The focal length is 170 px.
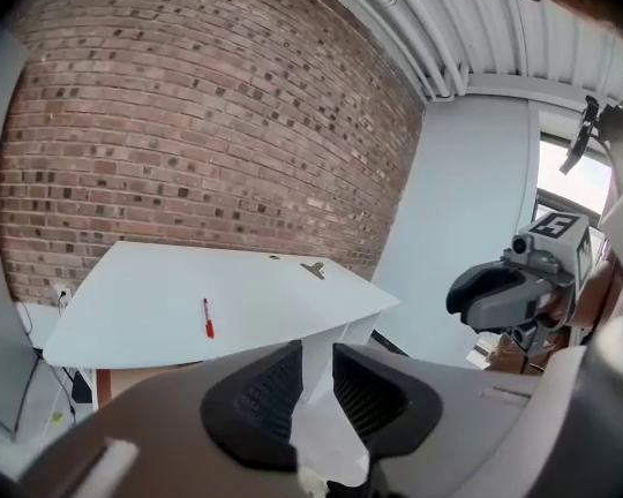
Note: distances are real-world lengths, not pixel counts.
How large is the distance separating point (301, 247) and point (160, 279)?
80.7 centimetres

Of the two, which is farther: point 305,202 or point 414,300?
point 414,300

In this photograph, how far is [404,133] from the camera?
134.1cm

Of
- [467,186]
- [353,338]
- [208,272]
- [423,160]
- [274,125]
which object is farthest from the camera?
[423,160]

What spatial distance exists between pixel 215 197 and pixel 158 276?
0.444 m

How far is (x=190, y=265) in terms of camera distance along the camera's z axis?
56.6cm

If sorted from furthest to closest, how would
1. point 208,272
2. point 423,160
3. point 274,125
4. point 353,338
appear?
1. point 423,160
2. point 353,338
3. point 274,125
4. point 208,272

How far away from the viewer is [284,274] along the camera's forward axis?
2.480ft

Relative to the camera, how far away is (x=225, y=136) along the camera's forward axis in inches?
26.56

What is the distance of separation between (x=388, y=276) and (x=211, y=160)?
171.2cm

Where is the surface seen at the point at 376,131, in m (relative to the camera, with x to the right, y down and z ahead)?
(0.487, -0.902, 1.160)

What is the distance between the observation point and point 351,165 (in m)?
1.138

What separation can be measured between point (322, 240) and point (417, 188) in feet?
3.764

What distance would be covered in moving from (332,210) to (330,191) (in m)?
0.127

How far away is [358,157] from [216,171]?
921 millimetres

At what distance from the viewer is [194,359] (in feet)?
0.826

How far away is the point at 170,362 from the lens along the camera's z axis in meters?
0.223

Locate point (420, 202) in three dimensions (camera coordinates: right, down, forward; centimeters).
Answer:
(104.1, -46.2, 149.4)

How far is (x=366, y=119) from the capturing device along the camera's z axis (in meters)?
1.067

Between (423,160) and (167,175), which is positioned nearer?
(167,175)

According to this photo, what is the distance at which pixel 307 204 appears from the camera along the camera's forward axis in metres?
1.050

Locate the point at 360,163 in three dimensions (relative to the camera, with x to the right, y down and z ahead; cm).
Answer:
(34.9, -62.6, 117.7)

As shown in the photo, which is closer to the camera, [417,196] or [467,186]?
[467,186]
